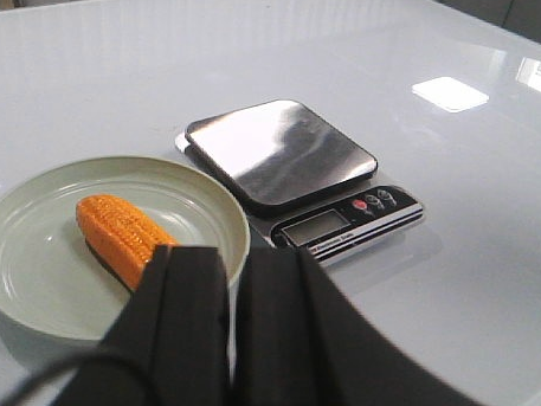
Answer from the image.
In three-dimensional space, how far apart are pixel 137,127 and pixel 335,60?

It comes to 31.4 cm.

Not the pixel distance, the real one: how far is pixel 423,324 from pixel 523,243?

~14.6 cm

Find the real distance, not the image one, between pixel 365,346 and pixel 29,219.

It's about 42.4 cm.

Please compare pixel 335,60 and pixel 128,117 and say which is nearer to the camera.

That's pixel 128,117.

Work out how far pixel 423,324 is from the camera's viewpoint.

It's about 43.5 cm away.

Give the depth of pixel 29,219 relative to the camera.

Roughly 45.3 cm.

